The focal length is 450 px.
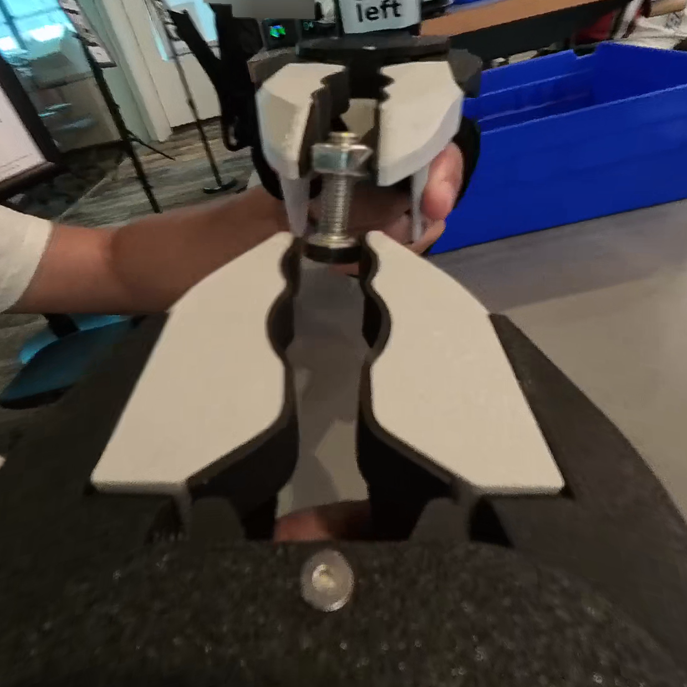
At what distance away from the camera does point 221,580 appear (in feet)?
0.177

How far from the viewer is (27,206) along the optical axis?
3.255 metres

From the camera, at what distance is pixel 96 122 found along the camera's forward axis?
384.4 centimetres

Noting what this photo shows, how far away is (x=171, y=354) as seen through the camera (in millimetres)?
84

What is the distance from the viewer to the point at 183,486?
0.066 metres

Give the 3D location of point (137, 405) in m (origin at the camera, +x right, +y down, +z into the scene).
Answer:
(-0.034, 0.009, 0.075)

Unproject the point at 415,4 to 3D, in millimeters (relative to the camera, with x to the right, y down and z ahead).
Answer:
(36, -169, 196)

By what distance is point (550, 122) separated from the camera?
308mm

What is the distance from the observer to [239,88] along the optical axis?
1824mm

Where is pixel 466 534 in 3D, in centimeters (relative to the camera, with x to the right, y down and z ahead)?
(1.6, 2.3, 6.3)

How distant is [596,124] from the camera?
0.313m

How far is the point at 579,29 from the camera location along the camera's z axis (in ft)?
2.200
